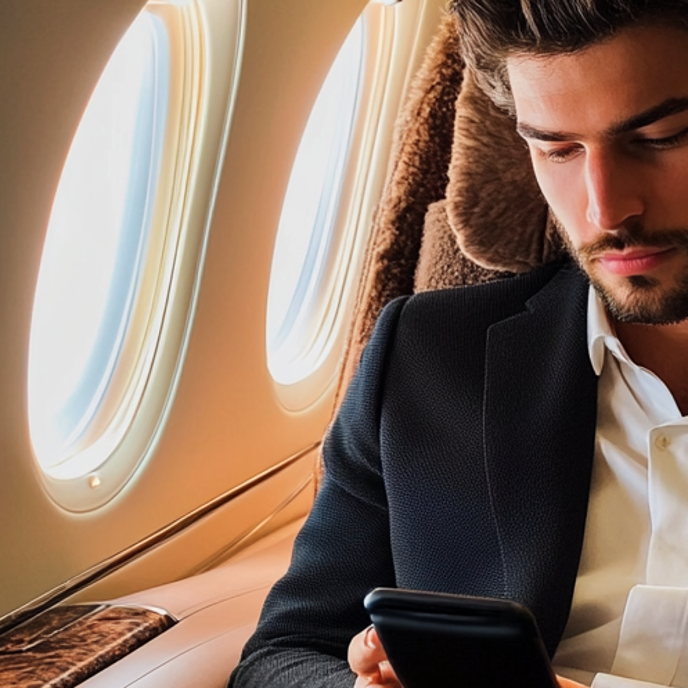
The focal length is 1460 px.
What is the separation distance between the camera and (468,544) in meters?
1.44

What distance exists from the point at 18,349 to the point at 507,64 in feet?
3.47

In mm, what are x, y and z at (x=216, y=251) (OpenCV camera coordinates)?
(-242, -175, 2843)

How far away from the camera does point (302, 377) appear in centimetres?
356

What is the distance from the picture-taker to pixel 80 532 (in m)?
2.53

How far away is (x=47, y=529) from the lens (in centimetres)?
240

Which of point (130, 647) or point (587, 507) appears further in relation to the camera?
point (130, 647)

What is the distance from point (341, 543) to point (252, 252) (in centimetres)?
149

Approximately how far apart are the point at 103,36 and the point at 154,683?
0.95 m

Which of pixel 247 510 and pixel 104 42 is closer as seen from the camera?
pixel 104 42

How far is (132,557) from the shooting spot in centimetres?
271

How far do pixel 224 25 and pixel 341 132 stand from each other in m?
1.07

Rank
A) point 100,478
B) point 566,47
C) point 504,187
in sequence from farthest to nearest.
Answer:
point 100,478 → point 504,187 → point 566,47

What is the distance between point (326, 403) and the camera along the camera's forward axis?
3631 millimetres

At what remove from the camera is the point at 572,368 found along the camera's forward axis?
147cm

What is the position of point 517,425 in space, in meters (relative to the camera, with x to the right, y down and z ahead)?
(0.17, 0.08, 1.45)

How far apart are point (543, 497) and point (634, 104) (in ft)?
1.23

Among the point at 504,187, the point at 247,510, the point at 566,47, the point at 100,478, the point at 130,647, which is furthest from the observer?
the point at 247,510

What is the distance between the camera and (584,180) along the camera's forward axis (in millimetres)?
1391

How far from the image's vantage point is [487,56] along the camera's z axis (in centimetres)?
148

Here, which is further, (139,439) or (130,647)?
(139,439)

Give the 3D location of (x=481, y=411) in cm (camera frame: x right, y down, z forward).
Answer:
(14, 7, 150)

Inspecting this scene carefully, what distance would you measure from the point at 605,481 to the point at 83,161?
1.57m
